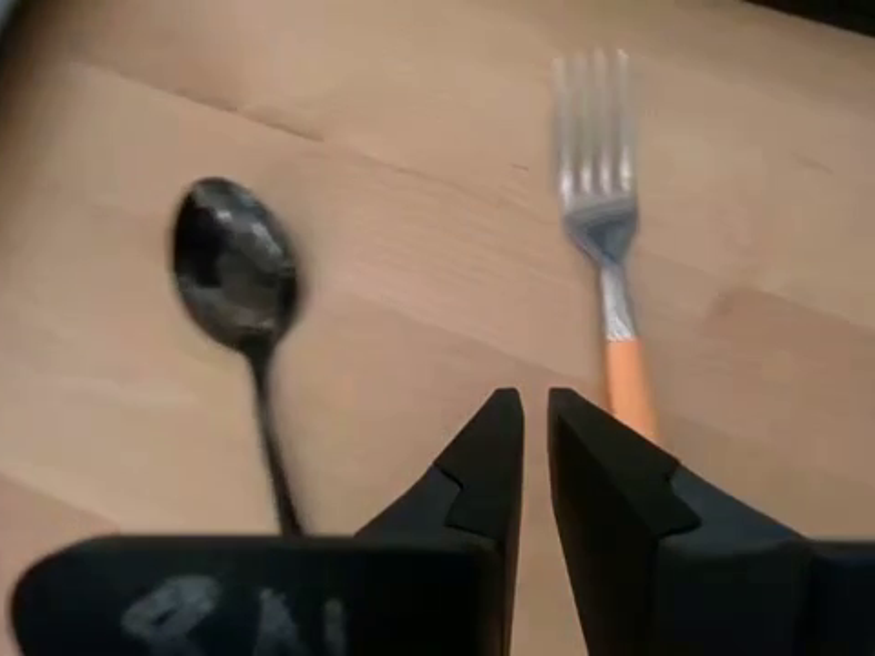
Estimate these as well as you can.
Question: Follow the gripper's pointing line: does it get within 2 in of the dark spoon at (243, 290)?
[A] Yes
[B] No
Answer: [B]

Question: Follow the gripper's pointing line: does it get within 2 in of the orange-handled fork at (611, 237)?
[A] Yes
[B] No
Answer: [A]

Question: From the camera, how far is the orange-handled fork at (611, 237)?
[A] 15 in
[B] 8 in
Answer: [B]

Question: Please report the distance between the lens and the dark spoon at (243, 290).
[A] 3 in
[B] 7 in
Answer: [B]

